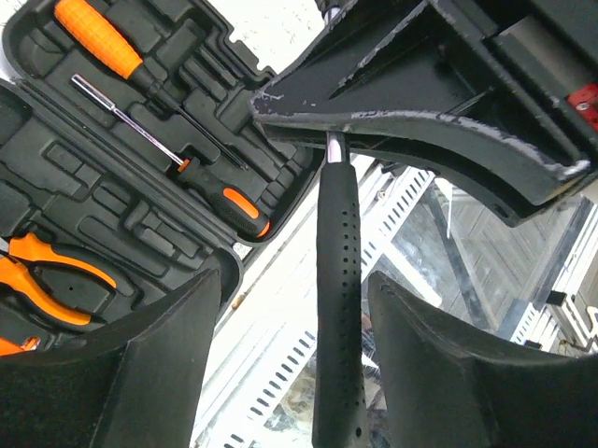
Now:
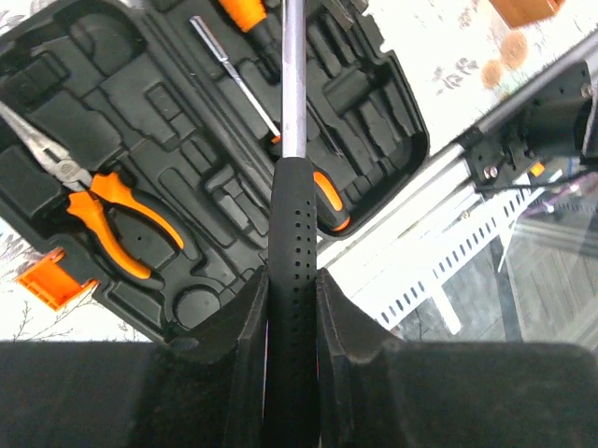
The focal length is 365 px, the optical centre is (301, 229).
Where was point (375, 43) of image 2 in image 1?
[250, 63]
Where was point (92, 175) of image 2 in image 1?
[8, 241]
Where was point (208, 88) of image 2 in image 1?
[103, 136]
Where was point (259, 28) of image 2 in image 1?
[139, 72]
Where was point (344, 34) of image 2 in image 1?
[221, 61]
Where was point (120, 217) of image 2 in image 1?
[46, 273]
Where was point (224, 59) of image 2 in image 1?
[112, 107]
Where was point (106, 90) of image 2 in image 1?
[2, 158]
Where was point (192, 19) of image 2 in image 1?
[74, 77]
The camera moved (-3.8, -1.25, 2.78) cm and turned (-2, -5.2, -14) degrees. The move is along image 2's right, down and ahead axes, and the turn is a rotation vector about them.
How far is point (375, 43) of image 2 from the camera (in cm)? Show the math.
In image 1: (250, 63)
Lens distortion: small
Corrected for the turn = (250, 63) rotated by (2, 5.2, 14) degrees = (326, 45)
Shift in x = 326 - 375 = -49 px
Pixels from centre = 326 - 301 = 25 px
Depth = (focal length * move right - pixels from centre * move ahead) / shift = (365 * (-3.8) - 25 * 2.78) / (-49) = (-1387 - 69.5) / (-49) = -1456.5 / (-49) = 29.7 cm
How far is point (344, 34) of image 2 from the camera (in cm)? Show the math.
In image 1: (221, 61)
Lens distortion: small
Corrected for the turn = (221, 61) rotated by (2, 5.2, 14) degrees = (298, 37)
Shift in x = 298 - 344 = -46 px
Pixels from centre = 298 - 301 = -3 px
Depth = (focal length * move right - pixels from centre * move ahead) / shift = (365 * (-3.8) - (-3) * 2.78) / (-46) = (-1387 - (-8.34)) / (-46) = -1378.66 / (-46) = 30.0 cm
